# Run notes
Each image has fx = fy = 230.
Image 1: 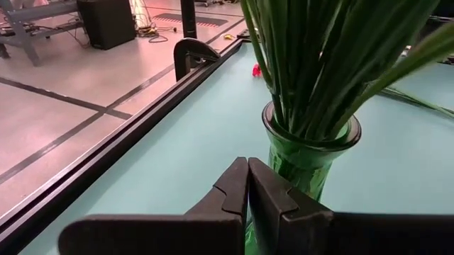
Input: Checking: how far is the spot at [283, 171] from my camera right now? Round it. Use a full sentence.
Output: The distance from the camera to the spot at [283, 171] comes out to 0.11 m.
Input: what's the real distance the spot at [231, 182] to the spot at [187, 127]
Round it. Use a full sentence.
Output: The 3D distance between the spot at [231, 182] and the spot at [187, 127] comes to 0.22 m.
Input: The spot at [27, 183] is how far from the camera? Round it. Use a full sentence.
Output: Relative to the camera, the spot at [27, 183] sits at a depth of 1.30 m.
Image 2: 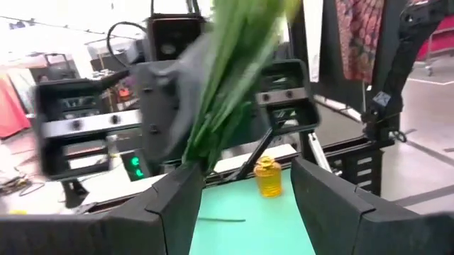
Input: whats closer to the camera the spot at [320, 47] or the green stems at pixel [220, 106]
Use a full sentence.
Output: The spot at [320, 47] and the green stems at pixel [220, 106] differ in depth, and the closer of them is the green stems at pixel [220, 106].
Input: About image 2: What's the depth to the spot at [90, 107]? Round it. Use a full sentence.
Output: The distance from the camera to the spot at [90, 107] is 0.14 m.
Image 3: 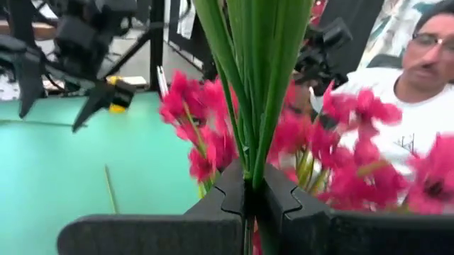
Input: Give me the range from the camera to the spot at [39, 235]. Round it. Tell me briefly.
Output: The depth of the spot at [39, 235] is 0.38 m.
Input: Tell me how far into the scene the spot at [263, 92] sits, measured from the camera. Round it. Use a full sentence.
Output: Looking through the camera, the spot at [263, 92] is about 0.08 m away.
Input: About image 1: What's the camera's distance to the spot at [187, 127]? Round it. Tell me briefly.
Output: The depth at the spot at [187, 127] is 0.29 m.
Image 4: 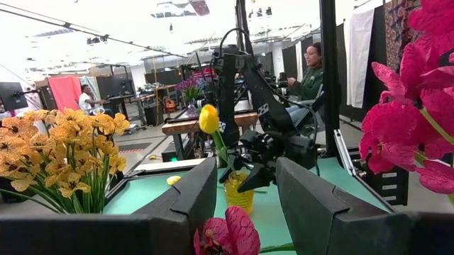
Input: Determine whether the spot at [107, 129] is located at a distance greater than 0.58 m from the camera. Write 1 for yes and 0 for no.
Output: 0
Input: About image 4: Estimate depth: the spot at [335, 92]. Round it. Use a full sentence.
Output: Along the camera's viewing axis, the spot at [335, 92] is 0.72 m out.
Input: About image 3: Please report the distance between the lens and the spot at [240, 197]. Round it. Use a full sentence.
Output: The estimated depth of the spot at [240, 197] from the camera is 0.07 m.
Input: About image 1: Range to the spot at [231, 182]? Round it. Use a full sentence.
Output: The estimated depth of the spot at [231, 182] from the camera is 0.08 m.
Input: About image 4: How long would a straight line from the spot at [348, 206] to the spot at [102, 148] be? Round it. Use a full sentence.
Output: The straight-line distance between the spot at [348, 206] and the spot at [102, 148] is 0.37 m.
